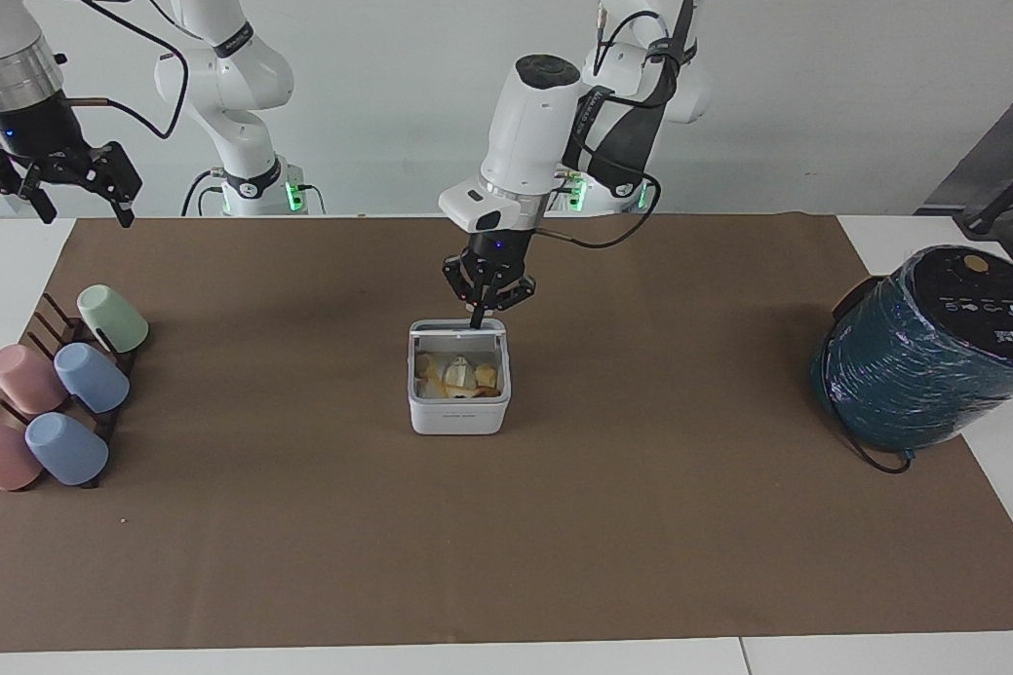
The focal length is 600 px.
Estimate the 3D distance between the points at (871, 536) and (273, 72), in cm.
123.5
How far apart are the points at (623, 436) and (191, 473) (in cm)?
67.5
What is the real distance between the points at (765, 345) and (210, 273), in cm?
103.3
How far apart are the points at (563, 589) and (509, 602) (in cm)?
7.7
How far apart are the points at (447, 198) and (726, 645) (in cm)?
68.0
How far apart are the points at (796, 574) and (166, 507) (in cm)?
90.8
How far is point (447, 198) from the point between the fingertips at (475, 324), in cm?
21.9
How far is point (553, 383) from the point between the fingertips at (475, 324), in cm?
24.2
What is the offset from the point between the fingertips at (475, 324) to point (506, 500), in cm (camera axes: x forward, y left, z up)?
5.0, -5.0, -26.3
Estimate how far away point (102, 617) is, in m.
0.793
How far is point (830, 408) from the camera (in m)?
0.974
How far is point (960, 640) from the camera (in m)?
0.800
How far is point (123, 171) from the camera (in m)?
0.636
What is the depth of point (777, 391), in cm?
101.6
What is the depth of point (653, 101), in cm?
67.7
